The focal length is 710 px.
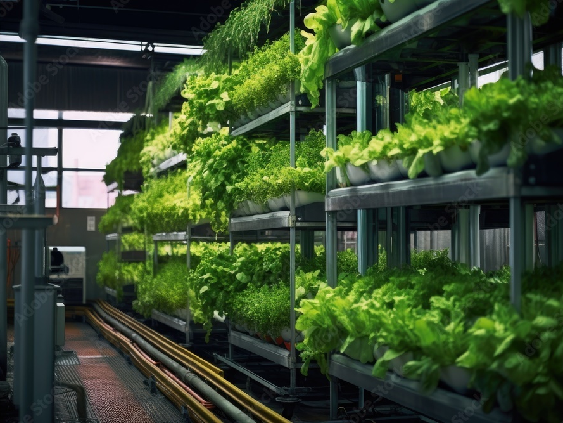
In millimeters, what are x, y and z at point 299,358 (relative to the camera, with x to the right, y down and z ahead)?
(142, 1179, 5717)

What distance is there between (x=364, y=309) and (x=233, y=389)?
2.42 meters

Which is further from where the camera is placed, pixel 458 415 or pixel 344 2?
pixel 344 2

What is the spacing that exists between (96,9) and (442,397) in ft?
26.0

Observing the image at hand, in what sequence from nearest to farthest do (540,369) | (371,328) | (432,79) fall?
(540,369) → (371,328) → (432,79)

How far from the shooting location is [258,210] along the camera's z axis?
22.0ft

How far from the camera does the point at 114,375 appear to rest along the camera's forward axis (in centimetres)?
836

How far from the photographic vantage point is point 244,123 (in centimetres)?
710

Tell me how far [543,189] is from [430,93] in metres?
2.20

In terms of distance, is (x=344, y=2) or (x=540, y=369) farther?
(x=344, y=2)

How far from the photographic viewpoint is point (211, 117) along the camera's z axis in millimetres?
7274

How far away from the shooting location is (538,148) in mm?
2886

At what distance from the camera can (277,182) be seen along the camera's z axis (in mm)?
5712

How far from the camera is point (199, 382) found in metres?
6.36

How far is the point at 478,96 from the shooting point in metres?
2.91

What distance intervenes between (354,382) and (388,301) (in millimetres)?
706

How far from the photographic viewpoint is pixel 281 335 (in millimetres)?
5895

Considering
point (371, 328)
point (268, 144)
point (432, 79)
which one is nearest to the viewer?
point (371, 328)

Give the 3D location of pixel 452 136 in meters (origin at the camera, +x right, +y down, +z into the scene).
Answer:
(0.77, -0.34, 3.19)

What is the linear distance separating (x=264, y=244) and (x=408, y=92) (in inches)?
145

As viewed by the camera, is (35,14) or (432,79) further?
(432,79)

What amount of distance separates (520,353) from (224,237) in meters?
6.71

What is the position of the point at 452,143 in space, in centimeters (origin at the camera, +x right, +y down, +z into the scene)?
(78, -31, 324)
